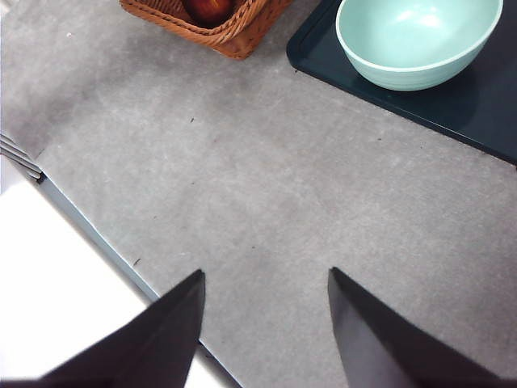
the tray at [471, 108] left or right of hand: right
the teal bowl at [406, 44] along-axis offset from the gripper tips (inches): 10.4
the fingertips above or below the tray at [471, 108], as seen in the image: below
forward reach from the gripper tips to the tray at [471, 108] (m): 0.198
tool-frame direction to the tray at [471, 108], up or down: up
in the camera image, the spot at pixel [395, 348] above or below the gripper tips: below
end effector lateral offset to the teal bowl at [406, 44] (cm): right: 13.1
